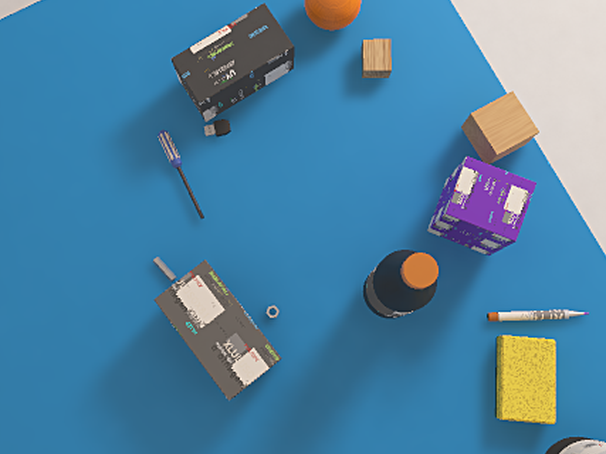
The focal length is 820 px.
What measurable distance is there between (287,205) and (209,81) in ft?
0.563

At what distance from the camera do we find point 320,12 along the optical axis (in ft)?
3.117

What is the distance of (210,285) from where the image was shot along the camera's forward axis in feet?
2.863

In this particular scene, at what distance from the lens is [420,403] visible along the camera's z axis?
3.058ft

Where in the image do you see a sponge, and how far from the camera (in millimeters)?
[525, 379], 912 millimeters

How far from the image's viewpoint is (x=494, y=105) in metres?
0.931

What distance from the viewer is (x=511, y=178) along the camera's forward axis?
0.857 meters

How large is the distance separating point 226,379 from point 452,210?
11.41 inches

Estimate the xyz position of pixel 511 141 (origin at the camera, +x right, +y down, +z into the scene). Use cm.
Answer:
(23.1, -9.6, 92.5)

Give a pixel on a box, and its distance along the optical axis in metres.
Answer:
(481,206), 0.852 metres

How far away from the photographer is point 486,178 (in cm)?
85.6

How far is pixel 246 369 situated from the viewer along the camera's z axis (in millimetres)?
860

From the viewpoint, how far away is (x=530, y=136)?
3.038ft

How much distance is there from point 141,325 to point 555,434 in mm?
472

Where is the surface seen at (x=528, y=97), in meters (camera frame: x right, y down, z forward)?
(0.485, -0.282, 1.791)
